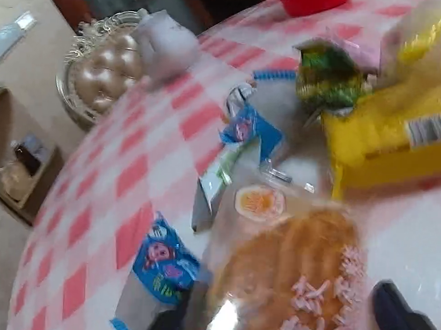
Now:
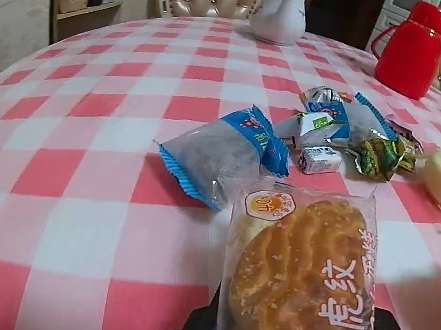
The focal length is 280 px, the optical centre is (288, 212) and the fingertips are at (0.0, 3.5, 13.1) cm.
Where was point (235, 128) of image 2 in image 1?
[140, 279]
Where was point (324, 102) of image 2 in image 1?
[237, 113]
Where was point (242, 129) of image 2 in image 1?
[144, 277]
